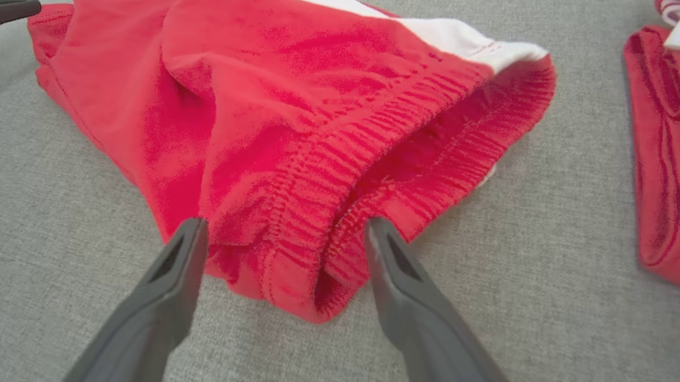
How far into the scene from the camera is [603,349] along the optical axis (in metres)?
0.117

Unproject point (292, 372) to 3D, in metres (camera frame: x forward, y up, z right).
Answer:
(0.121, -0.056, -0.015)

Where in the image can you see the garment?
(282, 75)

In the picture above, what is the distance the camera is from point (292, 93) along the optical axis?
0.120m

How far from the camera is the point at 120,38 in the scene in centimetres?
20.3

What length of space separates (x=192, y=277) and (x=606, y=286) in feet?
0.392

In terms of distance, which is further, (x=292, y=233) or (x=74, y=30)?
(x=74, y=30)

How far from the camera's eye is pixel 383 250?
0.093 metres

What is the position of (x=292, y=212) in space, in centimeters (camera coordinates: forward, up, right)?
(10.6, -0.6, -1.3)

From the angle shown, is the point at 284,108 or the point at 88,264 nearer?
the point at 284,108

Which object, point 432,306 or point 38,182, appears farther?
point 38,182

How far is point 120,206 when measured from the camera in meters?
0.160

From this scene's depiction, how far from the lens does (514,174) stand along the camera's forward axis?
0.487 ft

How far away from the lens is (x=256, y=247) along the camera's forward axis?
0.115 m

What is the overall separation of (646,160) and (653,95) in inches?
1.27

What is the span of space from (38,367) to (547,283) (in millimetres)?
176

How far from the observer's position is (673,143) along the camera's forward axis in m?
0.138

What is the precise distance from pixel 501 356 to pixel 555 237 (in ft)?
0.142
